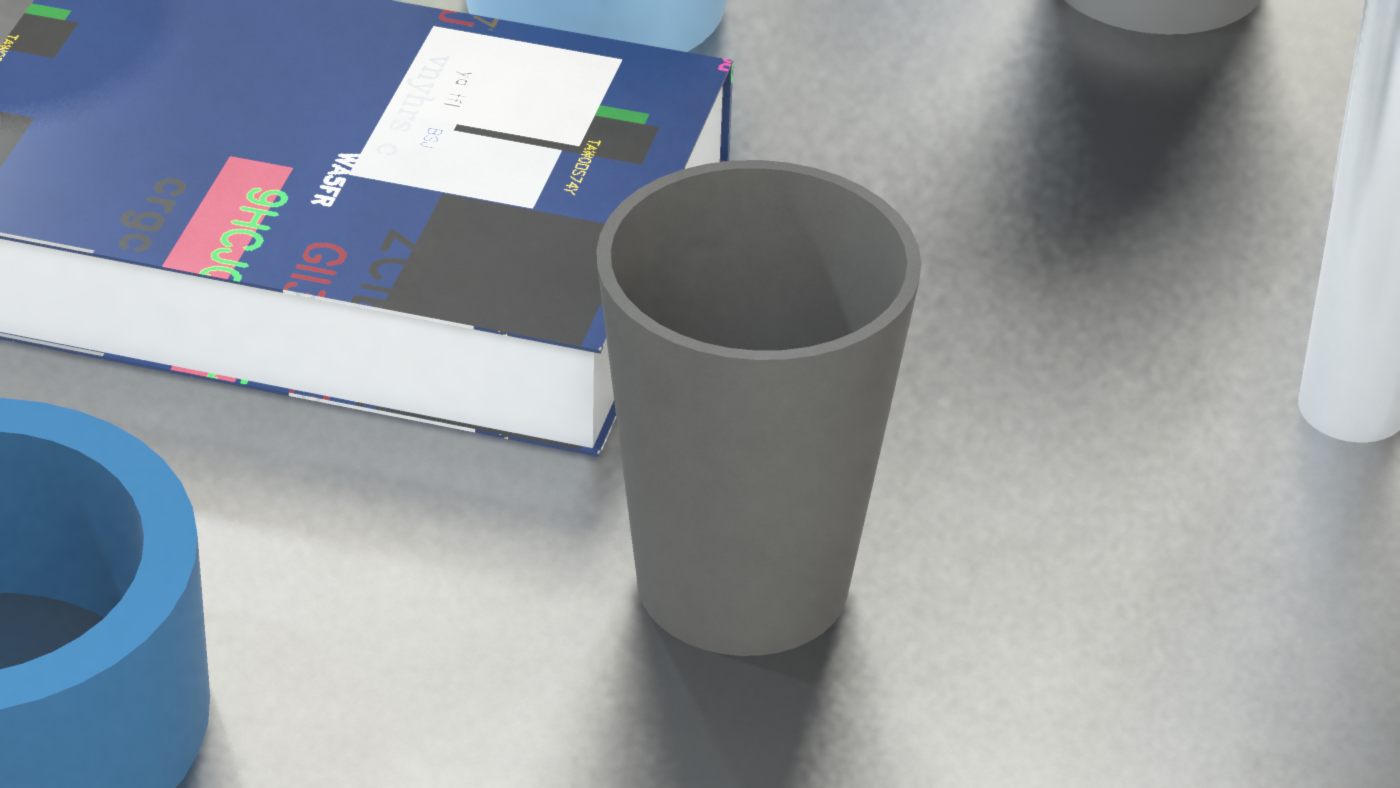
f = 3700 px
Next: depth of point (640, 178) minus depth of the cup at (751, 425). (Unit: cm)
13.5 cm
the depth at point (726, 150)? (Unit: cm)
96.1 cm
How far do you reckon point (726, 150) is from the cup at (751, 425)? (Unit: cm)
20.4 cm
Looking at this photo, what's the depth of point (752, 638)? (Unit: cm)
82.0 cm
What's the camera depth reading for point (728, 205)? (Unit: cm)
81.0 cm
